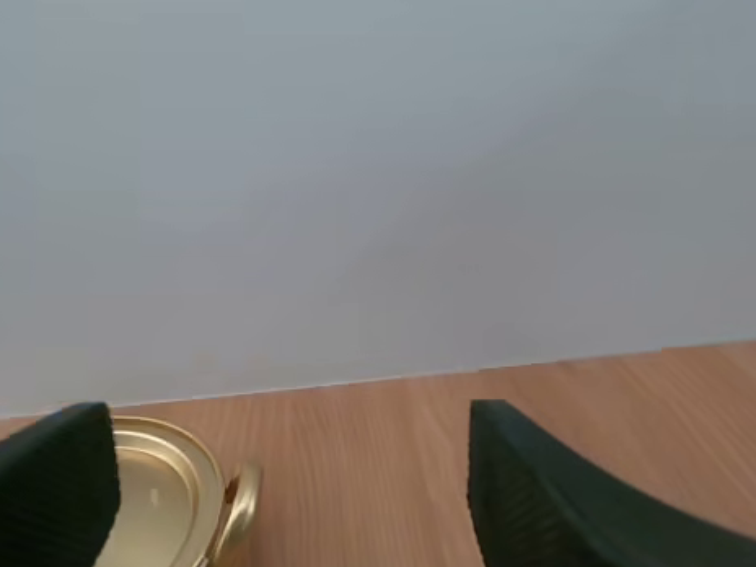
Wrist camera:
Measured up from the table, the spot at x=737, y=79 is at 8.5 inches.
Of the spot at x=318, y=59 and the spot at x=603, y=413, the spot at x=603, y=413 is lower.
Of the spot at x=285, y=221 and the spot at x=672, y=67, the spot at x=285, y=221 is lower.
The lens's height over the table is 11.7 inches.
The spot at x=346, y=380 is 0.0 inches above the table.
